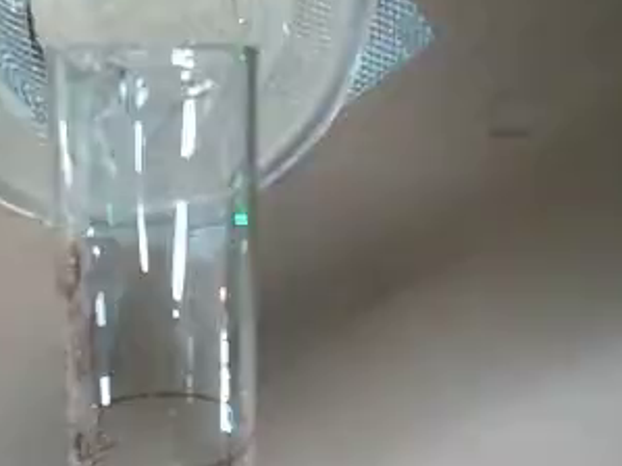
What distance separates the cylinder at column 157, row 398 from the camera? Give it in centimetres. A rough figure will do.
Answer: 13 centimetres
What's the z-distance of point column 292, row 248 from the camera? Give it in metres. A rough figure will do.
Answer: 0.41 metres
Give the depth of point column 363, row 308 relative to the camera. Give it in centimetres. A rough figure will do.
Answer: 43 centimetres
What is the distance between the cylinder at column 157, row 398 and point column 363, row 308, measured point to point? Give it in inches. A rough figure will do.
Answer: 12 inches
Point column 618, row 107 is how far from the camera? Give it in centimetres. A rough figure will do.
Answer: 43 centimetres
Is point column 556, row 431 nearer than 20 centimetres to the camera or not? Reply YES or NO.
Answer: NO
